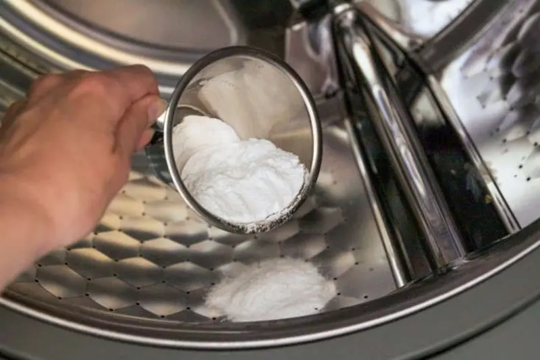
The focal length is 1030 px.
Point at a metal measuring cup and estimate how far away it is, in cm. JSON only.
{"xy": [244, 119], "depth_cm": 49.4}
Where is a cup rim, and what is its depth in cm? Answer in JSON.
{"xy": [314, 135], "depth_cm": 49.3}
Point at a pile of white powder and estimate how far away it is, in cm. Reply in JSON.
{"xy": [234, 171], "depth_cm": 47.1}
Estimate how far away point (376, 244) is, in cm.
47.9
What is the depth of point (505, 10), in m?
0.507
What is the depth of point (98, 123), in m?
0.392
